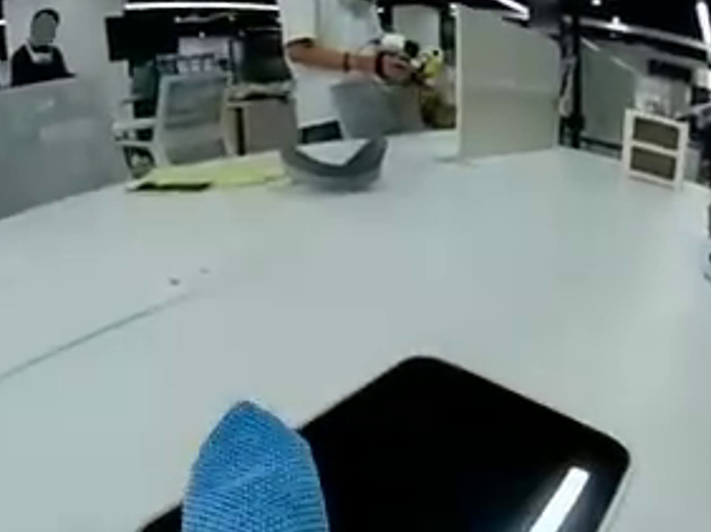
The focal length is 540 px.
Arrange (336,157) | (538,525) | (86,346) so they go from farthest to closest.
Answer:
(336,157)
(86,346)
(538,525)

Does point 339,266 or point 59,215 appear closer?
point 339,266

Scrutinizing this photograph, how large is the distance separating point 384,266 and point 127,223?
15.42 inches

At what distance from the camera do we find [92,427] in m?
0.272

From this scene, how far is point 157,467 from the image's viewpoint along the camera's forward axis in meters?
0.245

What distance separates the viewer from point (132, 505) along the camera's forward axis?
218 mm

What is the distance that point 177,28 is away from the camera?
4006 millimetres

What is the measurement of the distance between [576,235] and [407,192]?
0.280 meters

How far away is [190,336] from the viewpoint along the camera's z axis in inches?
14.98

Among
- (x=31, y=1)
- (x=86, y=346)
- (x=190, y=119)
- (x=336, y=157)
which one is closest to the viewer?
(x=86, y=346)

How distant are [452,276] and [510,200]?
39.2 cm

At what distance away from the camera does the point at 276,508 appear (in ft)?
0.375

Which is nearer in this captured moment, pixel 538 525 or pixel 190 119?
pixel 538 525

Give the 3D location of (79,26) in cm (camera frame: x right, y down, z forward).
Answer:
(-301.7, -309.1, 534.2)

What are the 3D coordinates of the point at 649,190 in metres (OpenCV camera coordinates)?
(0.727, -0.228, 1.174)

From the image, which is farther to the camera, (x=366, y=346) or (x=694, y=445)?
(x=366, y=346)

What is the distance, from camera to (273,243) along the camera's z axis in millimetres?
589

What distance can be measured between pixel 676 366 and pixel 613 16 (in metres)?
7.322

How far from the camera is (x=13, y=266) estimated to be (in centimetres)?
56.0

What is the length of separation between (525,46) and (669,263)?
0.955 metres

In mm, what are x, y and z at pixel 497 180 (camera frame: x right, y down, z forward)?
(279, -175, 1013)

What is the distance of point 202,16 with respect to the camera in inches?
239.32

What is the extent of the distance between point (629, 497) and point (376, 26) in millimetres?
1789
